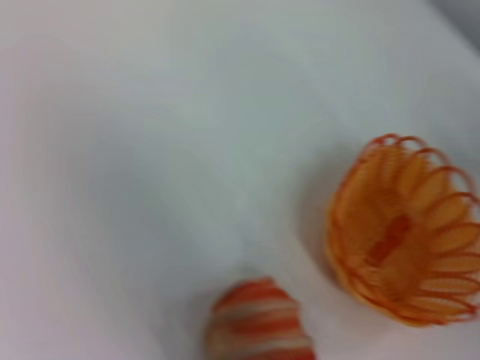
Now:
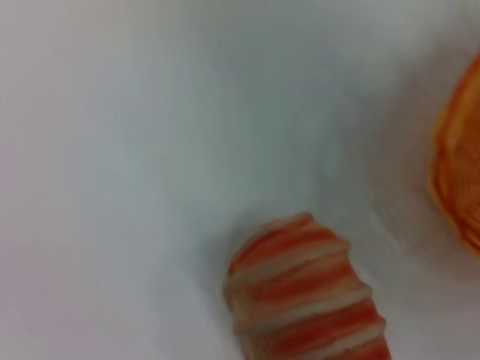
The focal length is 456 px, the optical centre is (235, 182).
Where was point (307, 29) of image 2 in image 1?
[244, 136]
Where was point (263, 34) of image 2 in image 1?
[213, 134]
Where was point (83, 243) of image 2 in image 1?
[63, 275]
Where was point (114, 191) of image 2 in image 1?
[93, 235]
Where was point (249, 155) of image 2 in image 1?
[202, 220]
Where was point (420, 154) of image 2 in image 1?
[324, 235]
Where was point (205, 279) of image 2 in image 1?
[165, 316]
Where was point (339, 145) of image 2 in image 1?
[268, 221]
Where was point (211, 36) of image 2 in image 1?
[176, 129]
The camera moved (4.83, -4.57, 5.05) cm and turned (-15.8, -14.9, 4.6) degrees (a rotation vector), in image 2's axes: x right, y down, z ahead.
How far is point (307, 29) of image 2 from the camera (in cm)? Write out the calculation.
Same point in image 1: (244, 136)
Lens distortion: small
With the camera's turn undone = (244, 136) rotated by (15.8, 14.9, -4.6) degrees = (362, -9)
Parallax in x = 362 - 307 = 55 px
Pixels from centre = 362 - 235 = 127 px
Depth = (focal length * move right - pixels from centre * move ahead) / parallax = (456 * 4.83 - 127 * 5.05) / 55 = (2202.48 - 641.35) / 55 = 1561.13 / 55 = 28.4 cm
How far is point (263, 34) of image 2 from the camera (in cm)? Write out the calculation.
Same point in image 1: (213, 134)
Lens distortion: small
With the camera's turn undone = (213, 134) rotated by (15.8, 14.9, -4.6) degrees = (327, -7)
Parallax in x = 327 - 263 = 64 px
Pixels from centre = 327 - 235 = 92 px
Depth = (focal length * move right - pixels from centre * move ahead) / parallax = (456 * 4.83 - 92 * 5.05) / 64 = (2202.48 - 464.6) / 64 = 1737.88 / 64 = 27.2 cm
